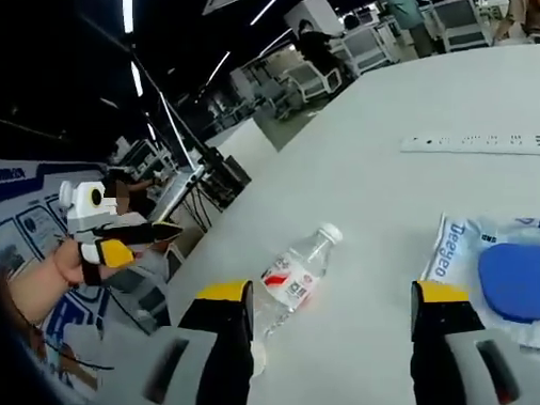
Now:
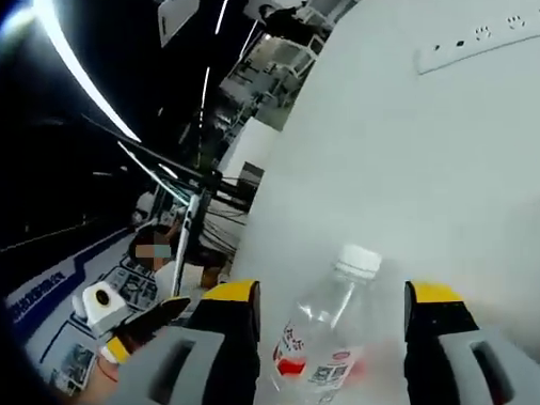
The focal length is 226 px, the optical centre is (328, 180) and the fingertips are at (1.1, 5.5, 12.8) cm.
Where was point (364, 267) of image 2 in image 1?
[333, 235]
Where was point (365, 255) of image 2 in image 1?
[335, 231]
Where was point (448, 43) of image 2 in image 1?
[423, 138]
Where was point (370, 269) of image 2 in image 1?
[335, 238]
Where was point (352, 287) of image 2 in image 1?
[324, 244]
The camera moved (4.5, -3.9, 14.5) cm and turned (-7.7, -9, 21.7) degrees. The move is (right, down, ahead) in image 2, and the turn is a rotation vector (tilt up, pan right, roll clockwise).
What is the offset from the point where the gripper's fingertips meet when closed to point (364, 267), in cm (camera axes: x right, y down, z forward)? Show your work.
In image 1: (333, 235)
Lens distortion: small
Without the rotation = (333, 235) rotated by (7.7, 9, -21.7) degrees = (382, 193)
Shift in y = 193 - 267 = -74 px
Pixels from centre = 193 - 180 = 13 px
Depth = (focal length * move down - pixels from centre * move ahead) / shift = (226 * (-3.9) - 13 * 14.5) / (-74) = (-881.4 - 188.5) / (-74) = -1069.9 / (-74) = 14.5 cm
Right of the camera: about 2.5 cm
Down from the camera: about 5.9 cm
Offset = (right, down, depth) - fingertips = (2.5, 5.9, 14.5) - (1.1, 5.5, 12.8) = (1.4, 0.4, 1.7) cm
Between the fingers? no
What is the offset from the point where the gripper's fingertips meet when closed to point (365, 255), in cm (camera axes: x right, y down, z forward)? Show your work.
In image 1: (335, 231)
Lens distortion: small
Without the rotation = (335, 231) rotated by (7.7, 9, -21.7) degrees = (383, 188)
Shift in y = 188 - 255 = -67 px
Pixels from centre = 188 - 180 = 8 px
Depth = (focal length * move down - pixels from centre * move ahead) / shift = (226 * (-3.9) - 8 * 14.5) / (-67) = (-881.4 - 116) / (-67) = -997.4 / (-67) = 14.9 cm
Right of the camera: about 2.6 cm
Down from the camera: about 5.2 cm
Offset = (right, down, depth) - fingertips = (2.6, 5.2, 14.9) - (1.1, 5.5, 12.8) = (1.5, -0.3, 2.1) cm
Between the fingers? no
